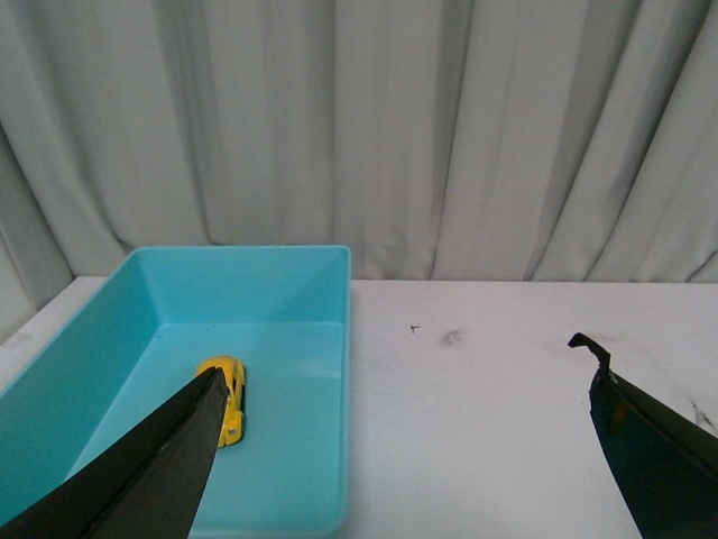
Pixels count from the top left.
Query: To aim at the teal bin seen at x=346, y=372, where should the TCP go, across and up or down?
[a] 1.8 cm left, then 16.3 cm up [b] 1.8 cm left, then 16.3 cm down
Result: b
Query: What's the depth to the teal bin seen at x=346, y=372?
[a] 125.1 cm [b] 65.1 cm [c] 17.6 cm [d] 33.9 cm
Result: d
